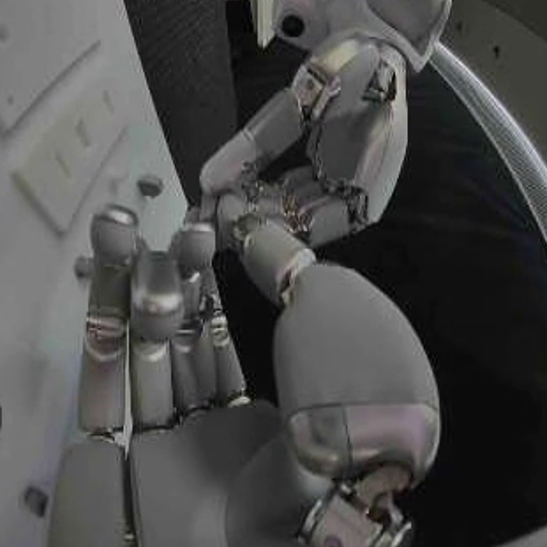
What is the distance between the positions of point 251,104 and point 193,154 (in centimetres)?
109.1

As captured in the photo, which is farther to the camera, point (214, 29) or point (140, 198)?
point (214, 29)

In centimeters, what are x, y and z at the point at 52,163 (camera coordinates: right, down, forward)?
(-13.6, -5.5, 9.9)

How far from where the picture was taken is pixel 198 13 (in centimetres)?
29.6

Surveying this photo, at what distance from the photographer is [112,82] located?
142 millimetres

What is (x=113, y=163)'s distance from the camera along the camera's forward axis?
0.168 metres

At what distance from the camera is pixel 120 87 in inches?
6.19

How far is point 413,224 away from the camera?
94.2cm

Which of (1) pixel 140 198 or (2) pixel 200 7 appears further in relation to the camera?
(2) pixel 200 7

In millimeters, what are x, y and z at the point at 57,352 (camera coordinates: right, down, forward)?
(-149, 46, 118)

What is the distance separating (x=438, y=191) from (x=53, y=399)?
143.7cm

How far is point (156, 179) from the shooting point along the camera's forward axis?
0.208 m

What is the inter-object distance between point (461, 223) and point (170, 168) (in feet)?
4.162

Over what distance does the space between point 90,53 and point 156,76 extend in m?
0.118

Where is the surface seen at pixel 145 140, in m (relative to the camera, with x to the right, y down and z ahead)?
(-0.135, -0.115, 0.213)

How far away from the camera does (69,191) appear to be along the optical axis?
118 millimetres

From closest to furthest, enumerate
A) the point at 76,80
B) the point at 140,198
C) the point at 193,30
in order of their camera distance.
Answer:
the point at 76,80 → the point at 140,198 → the point at 193,30

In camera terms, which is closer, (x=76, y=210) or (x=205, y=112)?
(x=76, y=210)

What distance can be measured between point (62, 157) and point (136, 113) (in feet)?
0.354

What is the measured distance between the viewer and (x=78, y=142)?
0.390ft

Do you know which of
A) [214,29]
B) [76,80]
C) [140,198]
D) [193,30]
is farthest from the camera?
[214,29]

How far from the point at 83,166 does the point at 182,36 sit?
0.256m

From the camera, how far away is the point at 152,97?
8.57 inches
